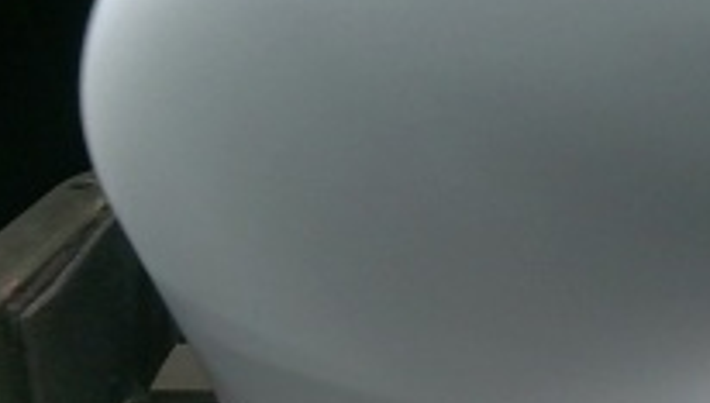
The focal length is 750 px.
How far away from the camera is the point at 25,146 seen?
0.965m

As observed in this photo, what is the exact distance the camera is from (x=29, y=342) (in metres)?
0.068

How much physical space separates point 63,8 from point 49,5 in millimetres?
18

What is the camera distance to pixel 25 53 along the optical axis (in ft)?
3.071

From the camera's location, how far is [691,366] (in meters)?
0.076

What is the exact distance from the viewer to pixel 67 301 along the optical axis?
74 mm

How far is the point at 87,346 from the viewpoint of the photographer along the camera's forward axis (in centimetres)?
7.7

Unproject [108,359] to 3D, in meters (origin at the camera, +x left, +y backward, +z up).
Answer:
(0.025, -0.082, -0.016)

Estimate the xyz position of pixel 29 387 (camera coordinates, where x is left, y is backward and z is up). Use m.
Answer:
(0.028, -0.069, -0.016)

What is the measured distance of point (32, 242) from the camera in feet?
0.253

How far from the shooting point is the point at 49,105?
973 millimetres

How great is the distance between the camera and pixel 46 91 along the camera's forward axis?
965 millimetres

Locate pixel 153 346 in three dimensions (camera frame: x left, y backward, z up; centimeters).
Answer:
(2.4, -9.2, -1.7)
